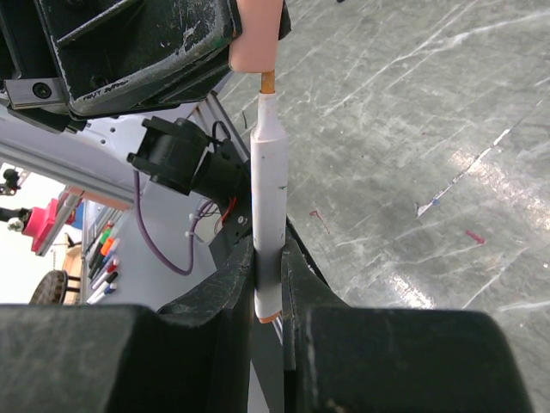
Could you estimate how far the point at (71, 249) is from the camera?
Somewhere near 90 in.
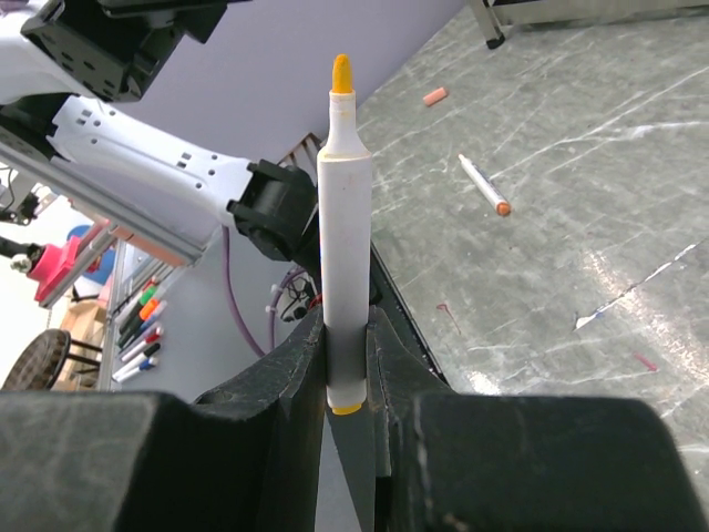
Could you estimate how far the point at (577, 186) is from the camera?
Somewhere near 15 in.
